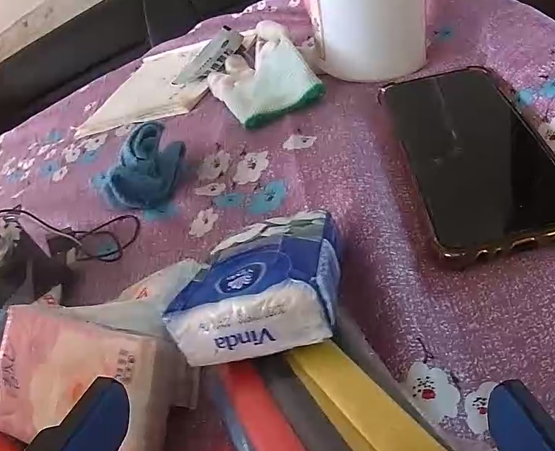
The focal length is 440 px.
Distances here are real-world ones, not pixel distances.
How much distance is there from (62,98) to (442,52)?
5.061 feet

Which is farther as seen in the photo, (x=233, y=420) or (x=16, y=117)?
(x=16, y=117)

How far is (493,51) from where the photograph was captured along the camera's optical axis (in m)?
0.26

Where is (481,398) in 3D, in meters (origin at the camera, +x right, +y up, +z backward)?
(0.068, -0.058, -0.127)

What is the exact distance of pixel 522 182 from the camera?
0.588ft

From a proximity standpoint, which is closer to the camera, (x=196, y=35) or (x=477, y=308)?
(x=477, y=308)

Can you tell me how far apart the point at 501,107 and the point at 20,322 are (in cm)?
27.0

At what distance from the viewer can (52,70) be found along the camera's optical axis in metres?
1.44

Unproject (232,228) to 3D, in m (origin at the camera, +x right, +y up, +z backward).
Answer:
(-0.025, -0.001, -0.237)

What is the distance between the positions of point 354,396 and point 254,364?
0.04 metres

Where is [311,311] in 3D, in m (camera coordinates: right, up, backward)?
(0.010, -0.026, -0.128)

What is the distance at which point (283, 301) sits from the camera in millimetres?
130

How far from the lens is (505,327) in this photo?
143mm

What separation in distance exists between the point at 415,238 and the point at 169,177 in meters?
0.17

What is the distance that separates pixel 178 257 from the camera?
0.24 metres

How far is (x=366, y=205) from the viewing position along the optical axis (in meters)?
0.21

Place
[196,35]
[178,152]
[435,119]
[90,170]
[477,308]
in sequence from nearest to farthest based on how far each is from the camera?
[477,308]
[435,119]
[178,152]
[90,170]
[196,35]

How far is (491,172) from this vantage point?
191 mm

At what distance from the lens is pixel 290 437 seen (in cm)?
12.0

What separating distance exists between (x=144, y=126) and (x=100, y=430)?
0.22 metres

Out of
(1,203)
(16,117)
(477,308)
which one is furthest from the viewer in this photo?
(16,117)

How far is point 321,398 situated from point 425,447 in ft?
0.12

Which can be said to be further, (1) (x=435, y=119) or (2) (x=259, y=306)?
(1) (x=435, y=119)
